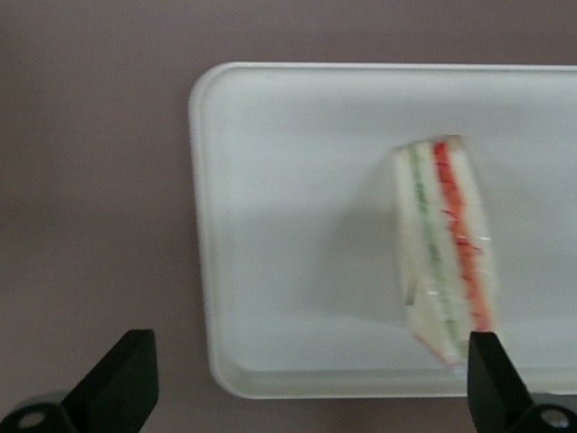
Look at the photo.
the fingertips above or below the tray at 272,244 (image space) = below
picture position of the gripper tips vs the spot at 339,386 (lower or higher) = higher
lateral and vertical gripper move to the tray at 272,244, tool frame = left by 0.049 m, down by 0.043 m
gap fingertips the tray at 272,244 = 0.237 m
